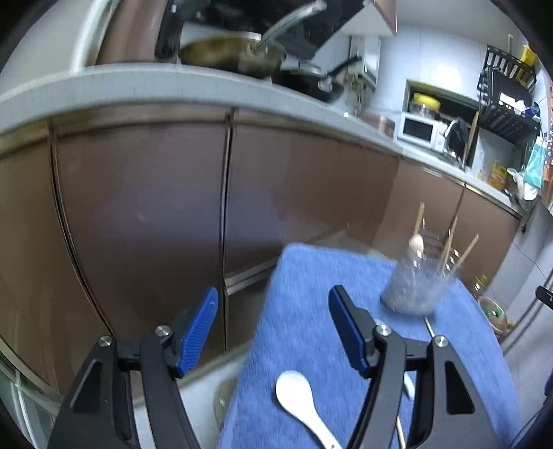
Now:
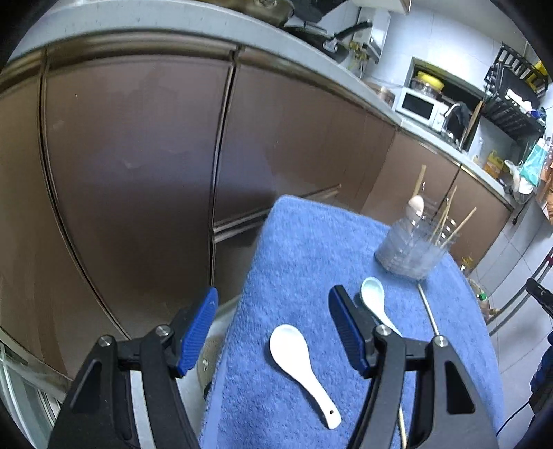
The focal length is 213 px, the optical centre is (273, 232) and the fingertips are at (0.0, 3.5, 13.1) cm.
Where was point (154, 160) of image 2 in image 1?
[165, 218]
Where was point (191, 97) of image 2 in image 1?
[194, 162]
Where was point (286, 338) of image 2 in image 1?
[292, 383]
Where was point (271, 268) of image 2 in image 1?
[278, 319]
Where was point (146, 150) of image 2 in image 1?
[156, 209]
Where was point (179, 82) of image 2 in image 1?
[180, 148]
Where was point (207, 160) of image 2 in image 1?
[214, 214]
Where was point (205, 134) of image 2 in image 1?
[209, 193]
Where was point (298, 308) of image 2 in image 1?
[304, 355]
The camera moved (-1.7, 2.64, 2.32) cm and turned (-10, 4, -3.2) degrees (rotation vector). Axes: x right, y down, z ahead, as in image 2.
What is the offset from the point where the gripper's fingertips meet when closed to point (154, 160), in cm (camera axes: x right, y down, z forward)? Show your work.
Same point in image 1: (165, 218)
Lens distortion: too large to triangulate
Depth ≈ 24.1 cm
Right of the camera ≈ -16.0 cm
Down from the camera ≈ -9.8 cm
From the fingertips = (right, down, depth) - fingertips = (-16.0, -9.8, 24.1) - (0.0, 3.5, 13.1) = (-16.0, -13.3, 11.0) cm
Between the fingers? no
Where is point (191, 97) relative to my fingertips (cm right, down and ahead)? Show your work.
Same point in image 1: (194, 162)
Lens distortion: too large to triangulate
Depth ≈ 22.4 cm
Right of the camera ≈ -10.8 cm
Down from the camera ≈ -17.8 cm
From the fingertips = (right, down, depth) - fingertips = (-10.8, -17.8, 22.4) - (0.0, 3.5, 13.1) = (-10.8, -21.3, 9.3) cm
Between the fingers? no
